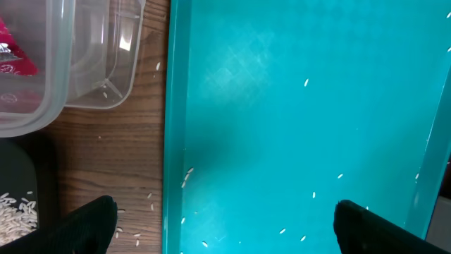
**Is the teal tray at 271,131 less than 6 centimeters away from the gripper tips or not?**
nope

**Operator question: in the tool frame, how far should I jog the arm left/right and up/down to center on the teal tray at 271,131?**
right: 4.3 centimeters, down: 2.5 centimeters

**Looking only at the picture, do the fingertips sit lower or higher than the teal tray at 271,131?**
lower

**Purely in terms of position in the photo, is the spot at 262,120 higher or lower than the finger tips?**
higher

